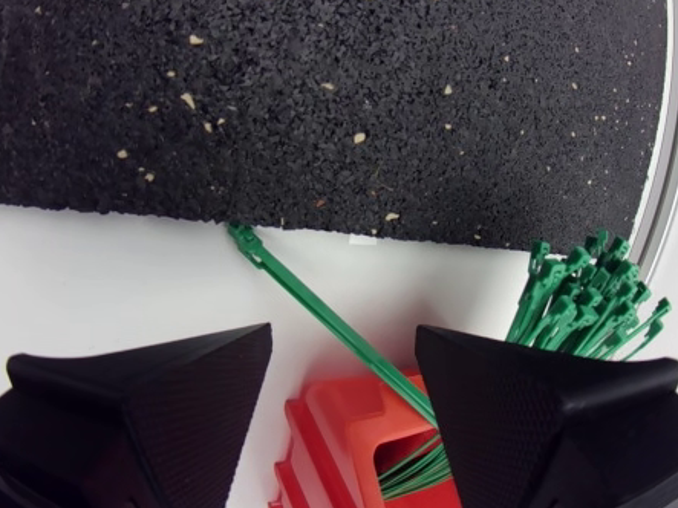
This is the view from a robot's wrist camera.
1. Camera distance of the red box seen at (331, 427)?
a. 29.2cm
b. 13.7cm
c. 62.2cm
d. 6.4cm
b
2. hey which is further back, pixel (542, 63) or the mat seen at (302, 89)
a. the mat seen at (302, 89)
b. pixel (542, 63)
b
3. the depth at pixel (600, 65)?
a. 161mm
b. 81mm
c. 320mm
a
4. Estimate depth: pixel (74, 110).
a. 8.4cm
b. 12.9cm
a
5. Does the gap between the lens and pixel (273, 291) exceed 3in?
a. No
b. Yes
b
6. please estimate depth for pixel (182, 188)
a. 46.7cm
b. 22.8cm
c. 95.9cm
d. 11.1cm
d
